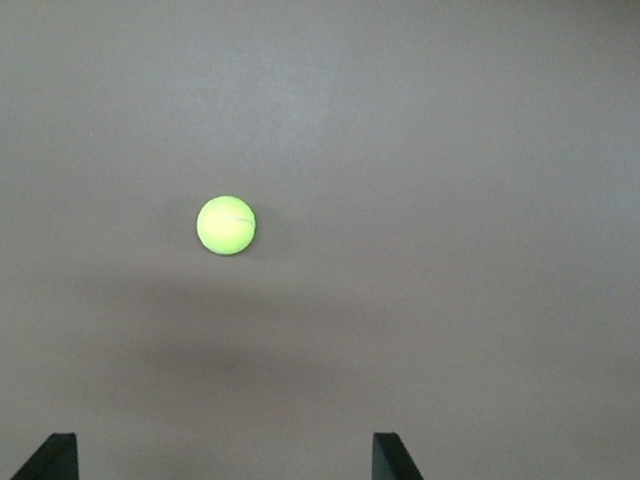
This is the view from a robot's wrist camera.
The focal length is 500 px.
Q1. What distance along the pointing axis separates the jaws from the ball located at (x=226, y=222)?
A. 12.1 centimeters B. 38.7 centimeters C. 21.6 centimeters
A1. B

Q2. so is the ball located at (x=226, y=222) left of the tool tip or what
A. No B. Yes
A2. B

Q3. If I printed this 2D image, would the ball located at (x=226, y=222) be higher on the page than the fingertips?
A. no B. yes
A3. B

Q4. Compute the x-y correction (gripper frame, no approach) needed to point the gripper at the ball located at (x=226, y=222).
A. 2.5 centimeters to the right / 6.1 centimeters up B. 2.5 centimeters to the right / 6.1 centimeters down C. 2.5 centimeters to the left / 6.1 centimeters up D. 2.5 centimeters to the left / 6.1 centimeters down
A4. C

